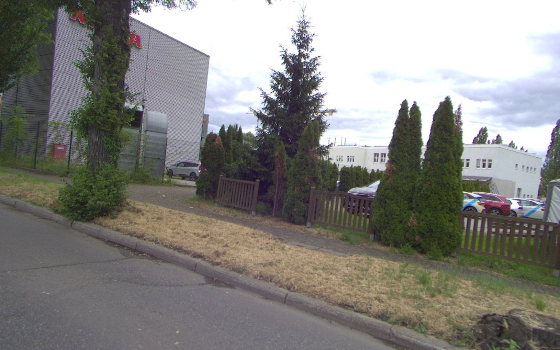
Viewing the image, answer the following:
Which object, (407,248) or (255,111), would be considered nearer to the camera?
(407,248)

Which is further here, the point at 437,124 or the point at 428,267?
the point at 437,124

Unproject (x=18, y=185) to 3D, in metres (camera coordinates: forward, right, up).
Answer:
(11.61, -8.67, -0.36)

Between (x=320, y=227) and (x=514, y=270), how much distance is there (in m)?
4.76

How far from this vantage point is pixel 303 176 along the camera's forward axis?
990 cm

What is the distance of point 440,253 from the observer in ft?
24.3

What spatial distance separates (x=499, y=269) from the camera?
6.85 meters

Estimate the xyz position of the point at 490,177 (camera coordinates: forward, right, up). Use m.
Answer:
(56.57, 36.07, -0.37)

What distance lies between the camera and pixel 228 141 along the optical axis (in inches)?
630

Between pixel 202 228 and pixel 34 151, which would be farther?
pixel 34 151

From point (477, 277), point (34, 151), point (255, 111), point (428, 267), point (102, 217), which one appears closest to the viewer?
point (477, 277)

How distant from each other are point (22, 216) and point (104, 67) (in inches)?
147

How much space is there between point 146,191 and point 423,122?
41.8ft

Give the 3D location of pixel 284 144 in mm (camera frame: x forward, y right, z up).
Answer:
(10863, 150, 928)

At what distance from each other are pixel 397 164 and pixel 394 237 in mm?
1716

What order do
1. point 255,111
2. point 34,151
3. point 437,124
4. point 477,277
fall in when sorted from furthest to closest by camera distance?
point 34,151, point 255,111, point 437,124, point 477,277

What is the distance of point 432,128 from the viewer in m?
8.20

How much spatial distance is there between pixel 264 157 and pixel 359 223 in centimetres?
446

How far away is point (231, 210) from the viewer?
11374 millimetres

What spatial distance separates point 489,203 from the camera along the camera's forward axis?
72.5 feet

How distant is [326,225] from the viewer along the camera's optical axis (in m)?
9.42

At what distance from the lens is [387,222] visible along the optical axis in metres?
8.09

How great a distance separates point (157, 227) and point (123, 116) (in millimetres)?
2813
